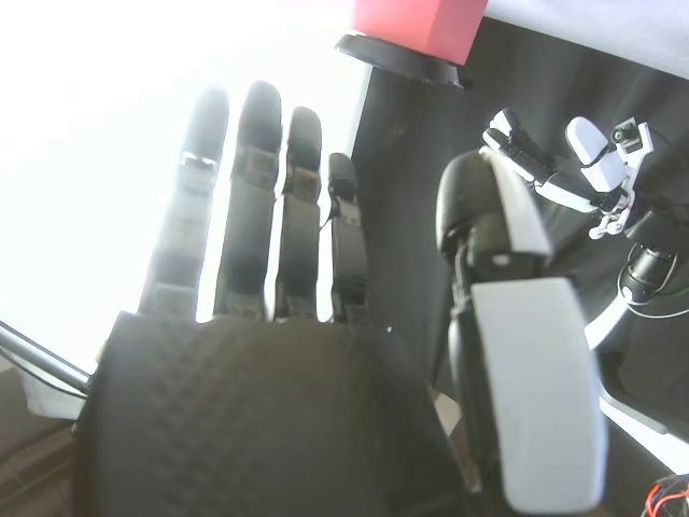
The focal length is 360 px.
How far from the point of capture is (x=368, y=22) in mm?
402

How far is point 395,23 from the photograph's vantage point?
0.388 metres

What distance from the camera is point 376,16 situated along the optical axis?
0.399 m
